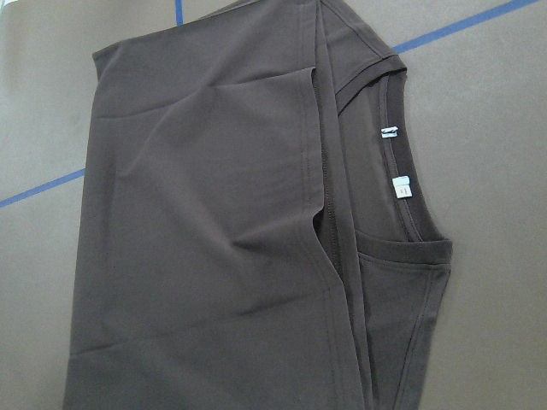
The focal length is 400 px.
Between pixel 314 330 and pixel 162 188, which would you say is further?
pixel 162 188

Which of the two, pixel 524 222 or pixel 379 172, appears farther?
pixel 379 172

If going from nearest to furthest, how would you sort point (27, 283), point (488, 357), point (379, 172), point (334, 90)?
1. point (488, 357)
2. point (379, 172)
3. point (334, 90)
4. point (27, 283)

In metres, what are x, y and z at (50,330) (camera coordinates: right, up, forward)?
(-0.252, -0.144, 0.444)

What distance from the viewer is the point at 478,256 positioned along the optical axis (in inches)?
11.83

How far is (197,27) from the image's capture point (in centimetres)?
50.3

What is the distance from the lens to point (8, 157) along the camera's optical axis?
0.580 meters

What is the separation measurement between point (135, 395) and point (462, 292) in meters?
0.307

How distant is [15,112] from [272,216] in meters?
0.485

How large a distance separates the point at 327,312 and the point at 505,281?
5.33 inches

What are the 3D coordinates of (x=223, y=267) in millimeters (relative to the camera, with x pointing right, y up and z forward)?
(-49, -62, 380)

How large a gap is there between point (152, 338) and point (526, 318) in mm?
320

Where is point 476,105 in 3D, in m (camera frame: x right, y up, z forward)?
(0.172, 0.084, 0.336)

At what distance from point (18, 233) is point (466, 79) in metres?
0.553

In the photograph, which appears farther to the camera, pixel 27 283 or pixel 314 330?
pixel 27 283

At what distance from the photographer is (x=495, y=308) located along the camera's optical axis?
28.6cm

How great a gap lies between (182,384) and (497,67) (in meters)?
0.394

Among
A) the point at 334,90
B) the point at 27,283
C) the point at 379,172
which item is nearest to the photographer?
the point at 379,172

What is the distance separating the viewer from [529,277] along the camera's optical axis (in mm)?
283

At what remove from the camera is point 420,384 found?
0.289m

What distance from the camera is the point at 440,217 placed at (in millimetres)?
320

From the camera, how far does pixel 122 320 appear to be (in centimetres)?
40.6

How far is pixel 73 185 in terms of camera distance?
0.504 metres
